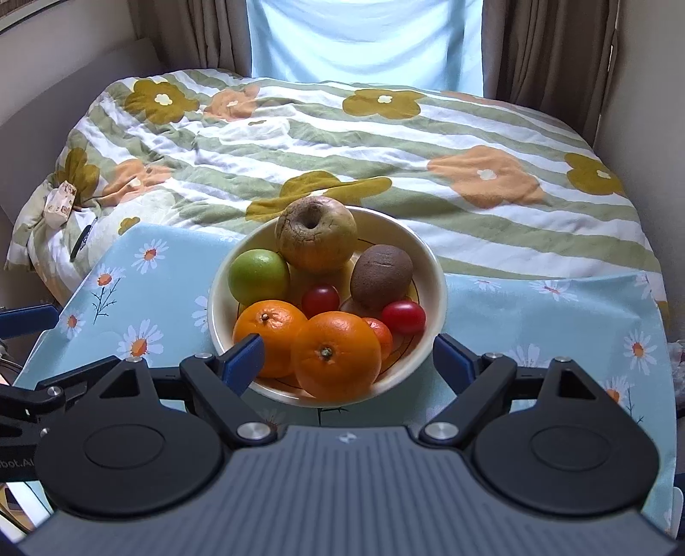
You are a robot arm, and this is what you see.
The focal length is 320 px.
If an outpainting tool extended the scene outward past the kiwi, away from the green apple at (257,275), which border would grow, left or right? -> right
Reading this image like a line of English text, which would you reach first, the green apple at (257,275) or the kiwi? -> the green apple
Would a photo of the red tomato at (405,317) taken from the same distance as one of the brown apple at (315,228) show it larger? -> no
